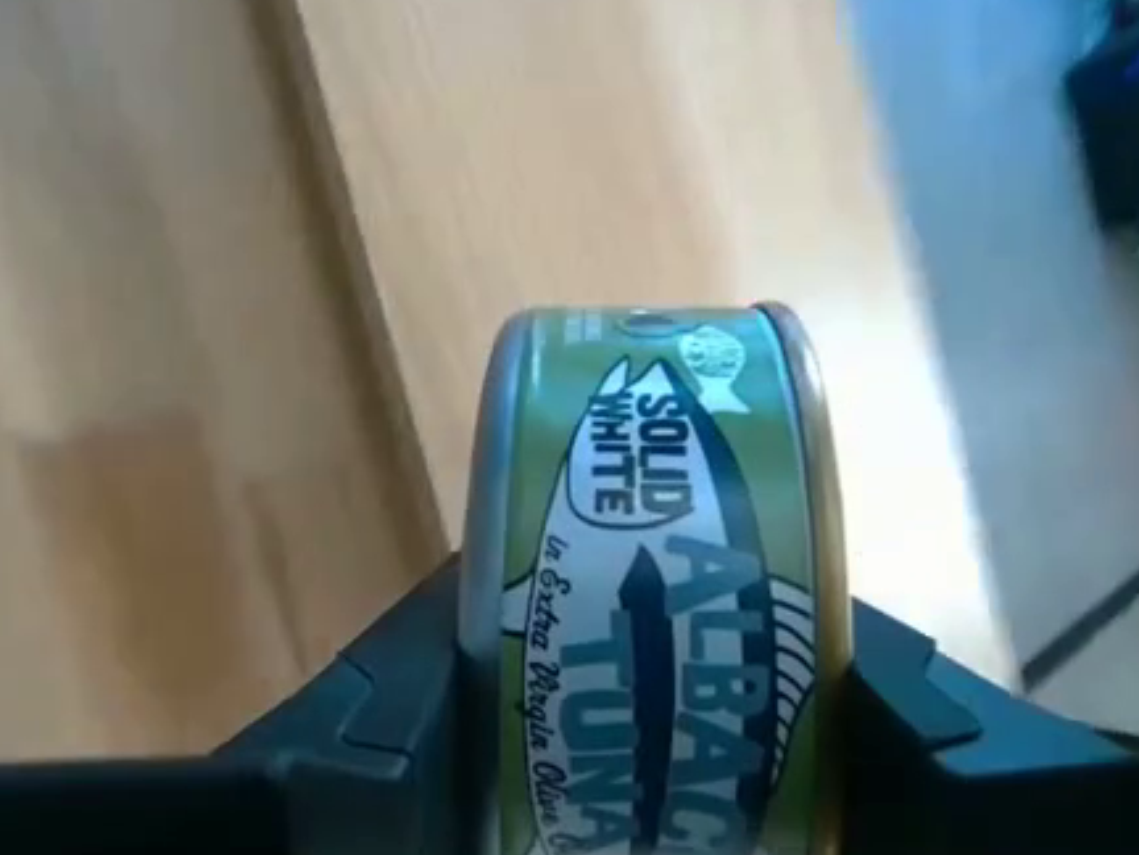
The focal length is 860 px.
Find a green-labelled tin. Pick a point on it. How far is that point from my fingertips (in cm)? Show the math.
Where the fingertips would meet: pixel (624, 583), depth ≈ 10.9 cm
Green-labelled tin: pixel (657, 634), depth ≈ 7.2 cm
Forward = object depth − fingertip depth = 7.2 − 10.9 = -3.7 cm
Right of the fingertips ≈ -0.1 cm
Down from the fingertips ≈ -0.2 cm
Total distance = √(forward² + right² + down²) = √((-3.7)² + (-0.1)² + (-0.2)²) = 3.7 cm
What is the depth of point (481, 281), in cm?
19.8
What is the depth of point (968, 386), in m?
1.904
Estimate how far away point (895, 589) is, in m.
0.269
